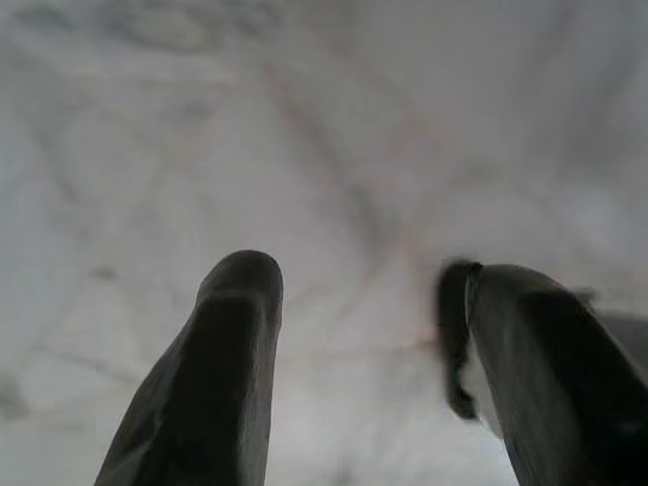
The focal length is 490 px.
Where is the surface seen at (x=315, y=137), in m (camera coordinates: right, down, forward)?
(-0.011, -0.145, 0.675)

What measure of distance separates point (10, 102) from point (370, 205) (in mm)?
658

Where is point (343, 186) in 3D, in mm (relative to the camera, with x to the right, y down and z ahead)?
(28, -76, 665)

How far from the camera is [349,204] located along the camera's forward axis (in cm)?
66.3

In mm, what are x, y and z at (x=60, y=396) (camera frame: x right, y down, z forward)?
(-428, 250, 814)

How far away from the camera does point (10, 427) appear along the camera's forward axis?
2.754ft

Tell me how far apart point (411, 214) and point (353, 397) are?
25.7cm

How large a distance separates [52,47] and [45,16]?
0.058 meters

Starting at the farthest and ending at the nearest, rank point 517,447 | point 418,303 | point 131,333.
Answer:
point 131,333, point 418,303, point 517,447

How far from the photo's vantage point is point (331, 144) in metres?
0.671

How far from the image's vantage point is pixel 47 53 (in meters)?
0.838

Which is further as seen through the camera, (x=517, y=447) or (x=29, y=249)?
(x=29, y=249)

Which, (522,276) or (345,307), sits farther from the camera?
(345,307)

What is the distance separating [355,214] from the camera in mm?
662

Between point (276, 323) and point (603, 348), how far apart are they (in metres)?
0.051

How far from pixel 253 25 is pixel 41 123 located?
0.410 meters

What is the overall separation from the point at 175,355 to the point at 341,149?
62.0cm

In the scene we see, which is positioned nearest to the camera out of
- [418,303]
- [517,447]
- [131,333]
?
[517,447]

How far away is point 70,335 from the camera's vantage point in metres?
0.801

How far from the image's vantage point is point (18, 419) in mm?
835

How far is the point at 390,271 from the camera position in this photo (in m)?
0.652

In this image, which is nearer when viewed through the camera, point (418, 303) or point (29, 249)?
point (418, 303)

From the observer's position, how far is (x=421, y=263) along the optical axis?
0.645 m
